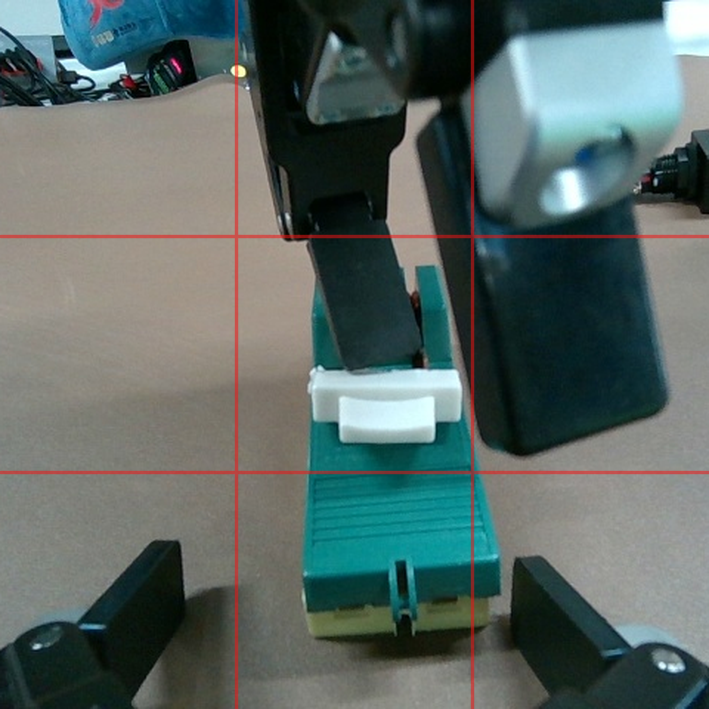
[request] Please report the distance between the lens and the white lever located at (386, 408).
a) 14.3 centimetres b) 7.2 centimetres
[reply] a) 14.3 centimetres
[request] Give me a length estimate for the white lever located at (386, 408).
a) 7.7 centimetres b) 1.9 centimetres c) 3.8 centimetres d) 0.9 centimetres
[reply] c) 3.8 centimetres
